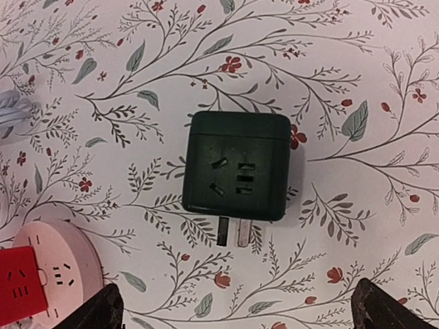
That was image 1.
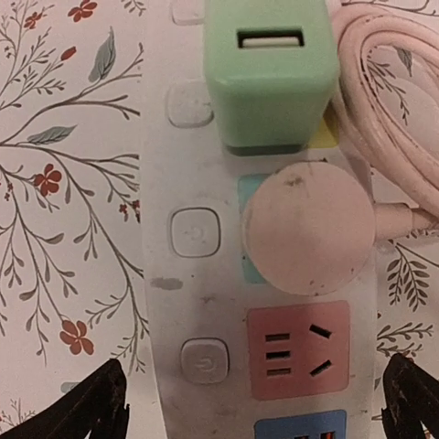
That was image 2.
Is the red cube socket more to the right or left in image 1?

Left.

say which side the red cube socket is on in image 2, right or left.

Right.

